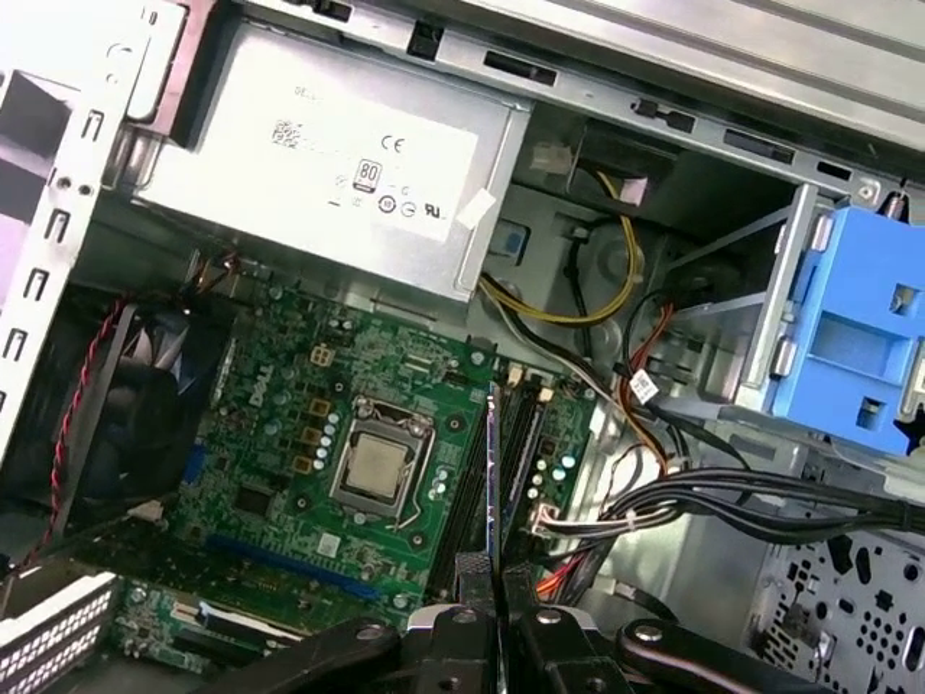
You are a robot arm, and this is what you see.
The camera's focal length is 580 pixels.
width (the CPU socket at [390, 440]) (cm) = 4.9
